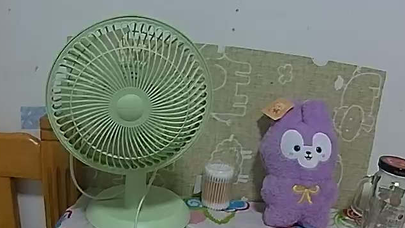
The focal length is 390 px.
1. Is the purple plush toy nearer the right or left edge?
right
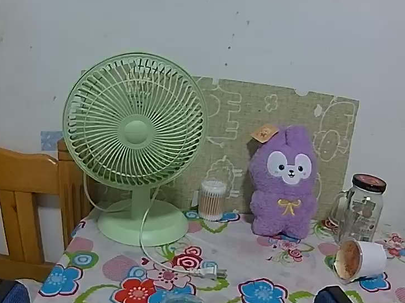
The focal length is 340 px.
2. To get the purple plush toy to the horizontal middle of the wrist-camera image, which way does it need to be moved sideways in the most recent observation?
left
